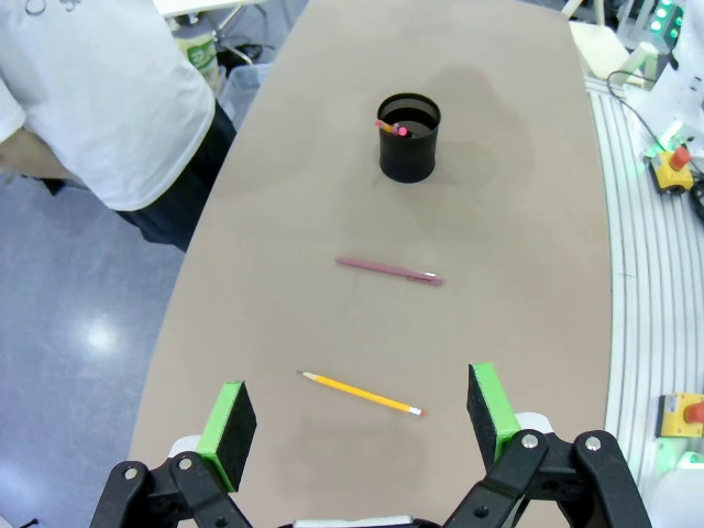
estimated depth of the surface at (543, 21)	69.2 cm
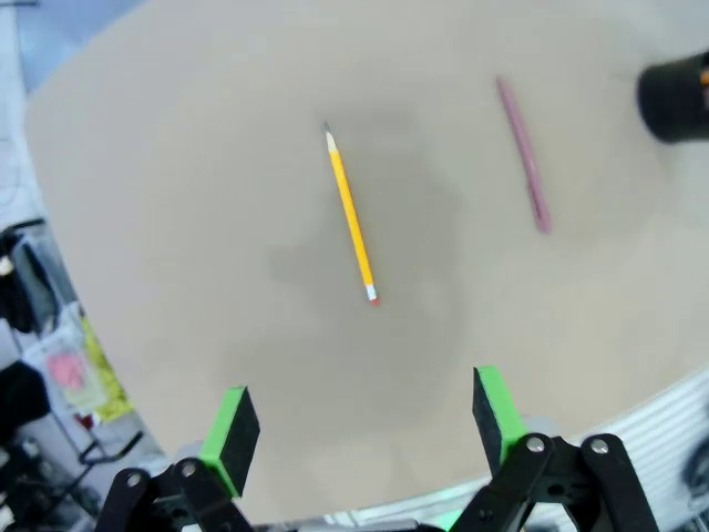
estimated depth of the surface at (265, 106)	32.1 cm
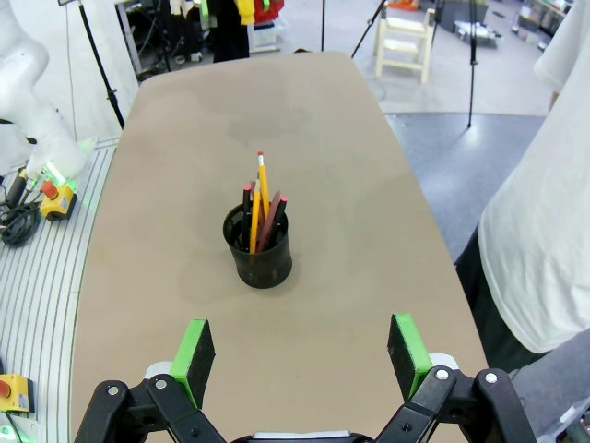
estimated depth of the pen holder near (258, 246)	43.3 cm
